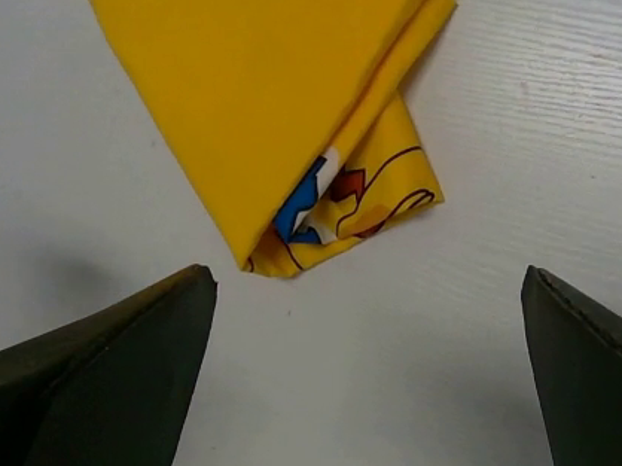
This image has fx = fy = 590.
the yellow cloth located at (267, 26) lateral offset from the gripper axis: Left by 6.0 cm.
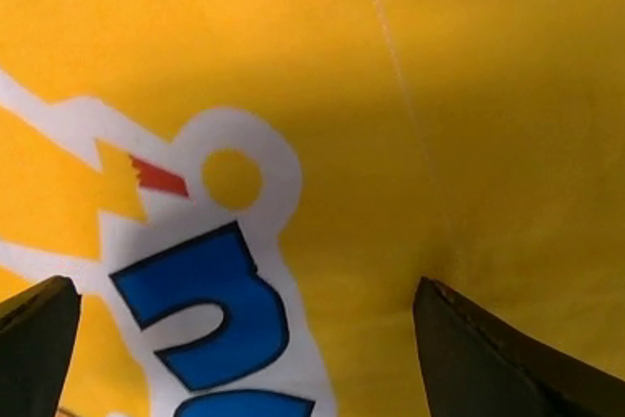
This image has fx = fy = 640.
the yellow cloth located at (458, 8) lateral offset from the gripper axis: Right by 4.0 cm.
